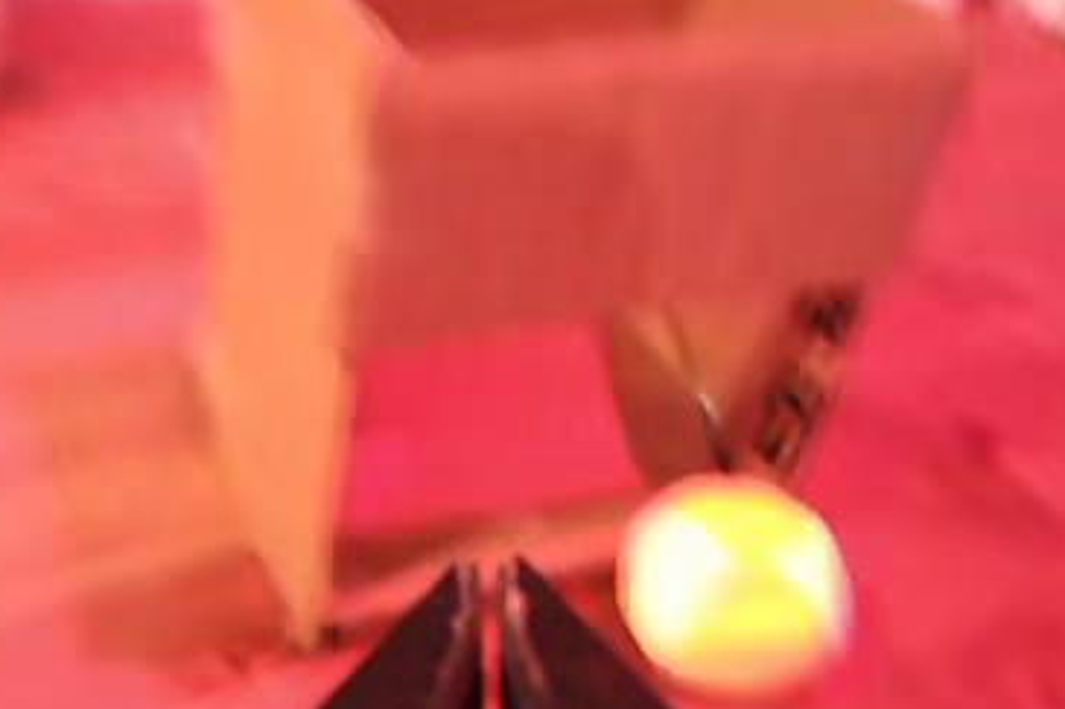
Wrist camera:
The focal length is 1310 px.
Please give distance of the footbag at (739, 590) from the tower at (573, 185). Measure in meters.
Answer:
It's about 0.125m.
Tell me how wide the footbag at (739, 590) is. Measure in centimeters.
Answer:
My estimate is 6.2cm.
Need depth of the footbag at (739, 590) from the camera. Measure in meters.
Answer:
Roughly 0.340m from the viewpoint.
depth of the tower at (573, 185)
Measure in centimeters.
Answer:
28.1cm from the camera.
